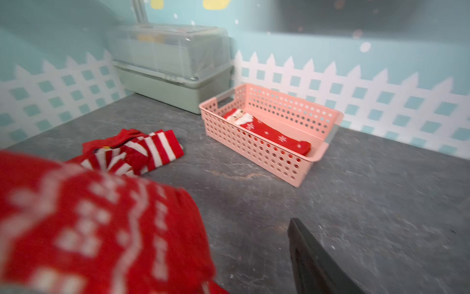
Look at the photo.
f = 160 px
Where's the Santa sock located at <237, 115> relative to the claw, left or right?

right

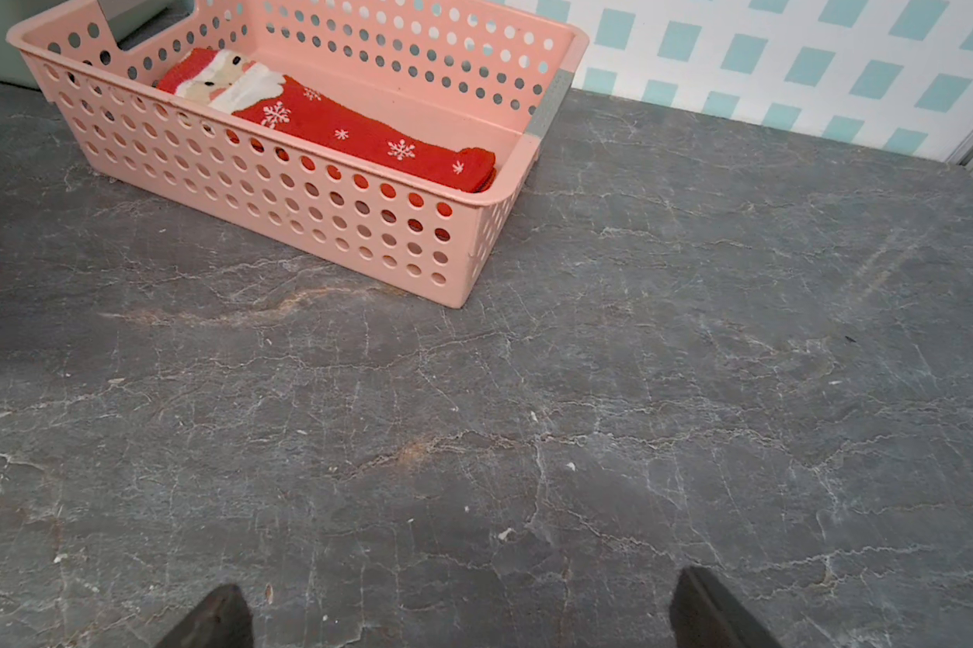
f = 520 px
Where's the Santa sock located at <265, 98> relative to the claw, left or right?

left

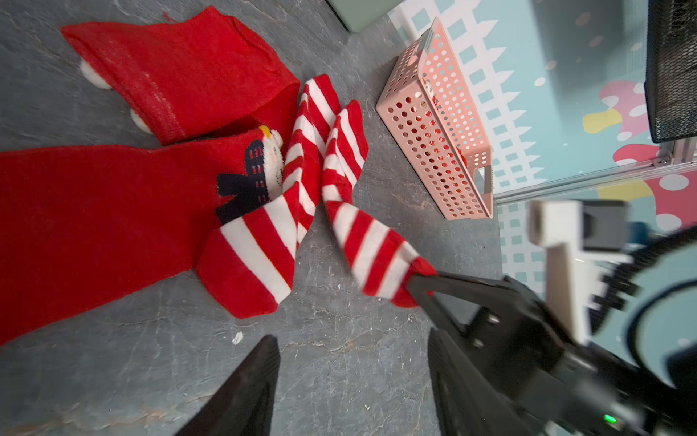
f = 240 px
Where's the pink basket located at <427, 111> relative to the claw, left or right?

right

